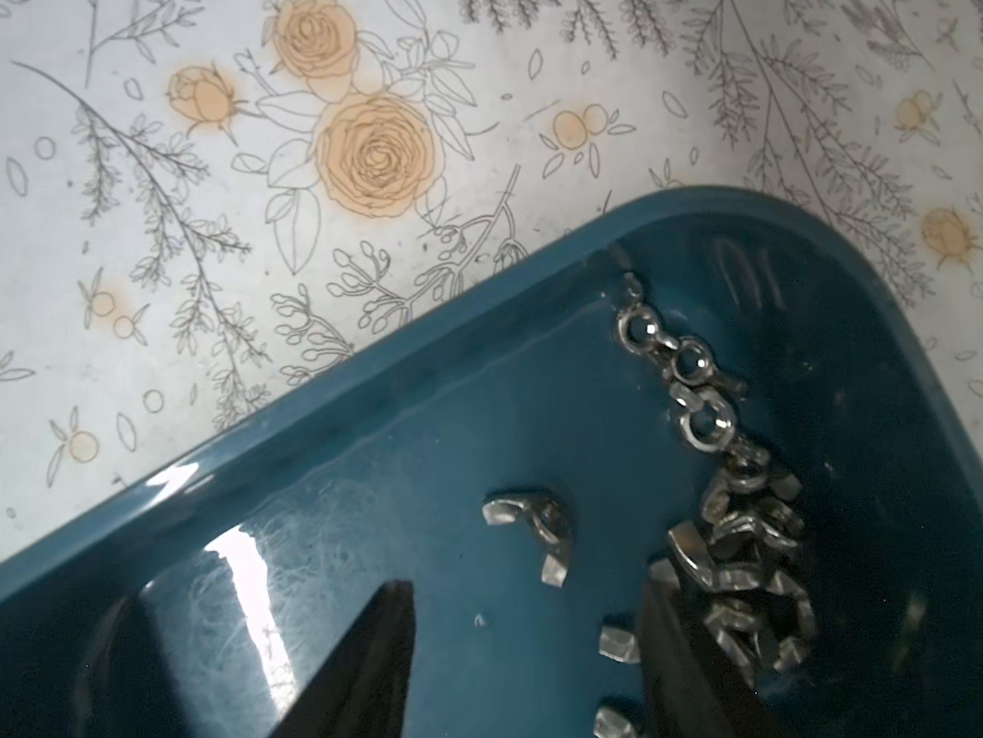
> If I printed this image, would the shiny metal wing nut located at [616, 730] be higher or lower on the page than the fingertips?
In the image, the shiny metal wing nut located at [616, 730] appears lower than the fingertips.
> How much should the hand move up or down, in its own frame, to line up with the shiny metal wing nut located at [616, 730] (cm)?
Go 9.1 cm down.
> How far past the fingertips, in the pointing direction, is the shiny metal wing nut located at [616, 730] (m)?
Something like 0.027 m.
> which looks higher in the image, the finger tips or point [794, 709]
In the image, the finger tips appear higher than point [794, 709].
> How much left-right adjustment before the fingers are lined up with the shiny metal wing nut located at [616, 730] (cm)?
2.8 cm to the right.
